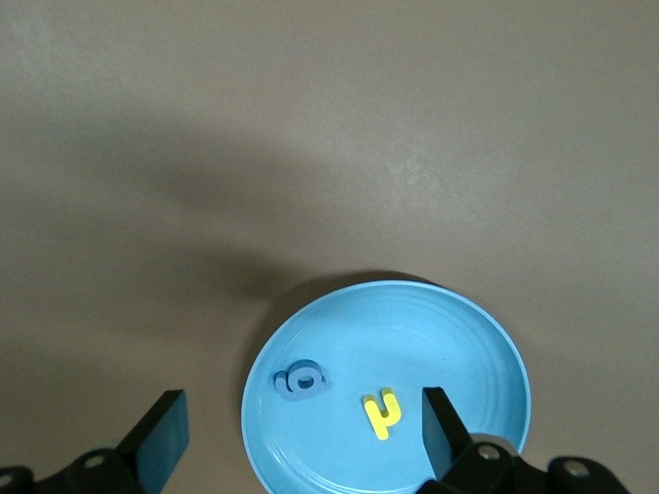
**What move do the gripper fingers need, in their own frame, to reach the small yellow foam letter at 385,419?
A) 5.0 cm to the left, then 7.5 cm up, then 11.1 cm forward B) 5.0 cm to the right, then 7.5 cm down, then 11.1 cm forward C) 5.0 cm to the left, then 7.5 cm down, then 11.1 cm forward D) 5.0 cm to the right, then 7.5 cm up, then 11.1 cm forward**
B) 5.0 cm to the right, then 7.5 cm down, then 11.1 cm forward

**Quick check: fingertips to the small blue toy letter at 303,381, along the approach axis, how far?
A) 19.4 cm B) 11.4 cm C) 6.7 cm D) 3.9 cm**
B) 11.4 cm

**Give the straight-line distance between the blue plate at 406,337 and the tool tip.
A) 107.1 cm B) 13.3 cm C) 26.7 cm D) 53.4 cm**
B) 13.3 cm

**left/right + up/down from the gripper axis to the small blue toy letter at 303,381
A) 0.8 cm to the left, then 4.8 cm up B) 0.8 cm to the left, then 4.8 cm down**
B) 0.8 cm to the left, then 4.8 cm down

